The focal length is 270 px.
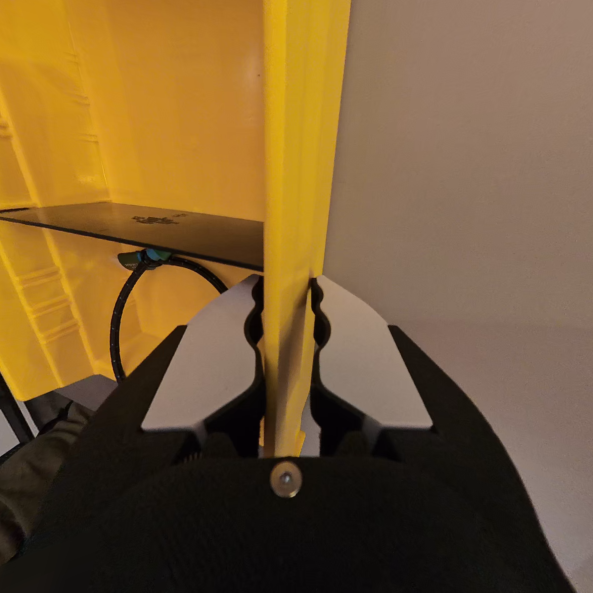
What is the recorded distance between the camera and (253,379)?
75 mm

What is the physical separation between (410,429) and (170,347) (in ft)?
0.24

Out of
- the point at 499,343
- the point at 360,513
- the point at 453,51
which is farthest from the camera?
the point at 499,343

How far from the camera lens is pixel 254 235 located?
142 mm

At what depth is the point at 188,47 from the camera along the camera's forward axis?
14.7 centimetres

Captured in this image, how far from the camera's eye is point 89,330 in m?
0.22

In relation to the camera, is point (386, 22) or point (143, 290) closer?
point (386, 22)

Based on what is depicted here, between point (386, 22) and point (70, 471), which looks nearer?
point (70, 471)

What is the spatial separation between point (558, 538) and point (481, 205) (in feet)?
0.78

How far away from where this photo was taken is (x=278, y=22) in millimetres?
65

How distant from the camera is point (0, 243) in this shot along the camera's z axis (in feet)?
0.54

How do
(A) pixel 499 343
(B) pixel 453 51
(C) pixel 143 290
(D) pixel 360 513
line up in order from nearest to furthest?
1. (D) pixel 360 513
2. (B) pixel 453 51
3. (A) pixel 499 343
4. (C) pixel 143 290

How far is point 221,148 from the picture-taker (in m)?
0.16

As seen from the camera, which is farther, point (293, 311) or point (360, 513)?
point (293, 311)

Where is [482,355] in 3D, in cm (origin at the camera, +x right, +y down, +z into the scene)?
(10.9, 3.5, 16.1)

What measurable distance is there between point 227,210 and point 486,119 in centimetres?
14.3

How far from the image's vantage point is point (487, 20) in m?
0.11

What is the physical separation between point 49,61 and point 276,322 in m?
0.22

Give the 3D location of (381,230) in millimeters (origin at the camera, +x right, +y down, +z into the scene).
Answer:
(48, -38, 153)

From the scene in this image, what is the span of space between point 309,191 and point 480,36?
95 mm

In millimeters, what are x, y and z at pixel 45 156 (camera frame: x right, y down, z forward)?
(-167, -93, 171)

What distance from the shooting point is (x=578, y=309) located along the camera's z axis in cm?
13.5

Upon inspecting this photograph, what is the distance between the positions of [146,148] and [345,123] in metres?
0.13
